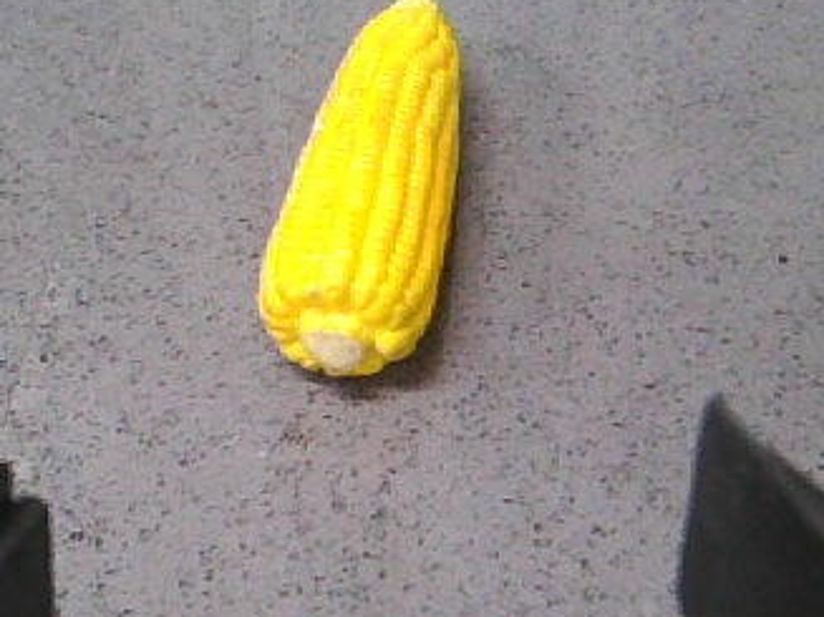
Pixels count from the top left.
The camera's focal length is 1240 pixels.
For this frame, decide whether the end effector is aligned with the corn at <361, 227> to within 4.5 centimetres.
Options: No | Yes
No
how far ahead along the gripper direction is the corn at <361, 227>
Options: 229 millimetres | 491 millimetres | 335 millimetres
229 millimetres
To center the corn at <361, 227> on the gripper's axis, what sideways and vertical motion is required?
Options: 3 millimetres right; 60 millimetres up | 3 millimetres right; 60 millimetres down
3 millimetres right; 60 millimetres down
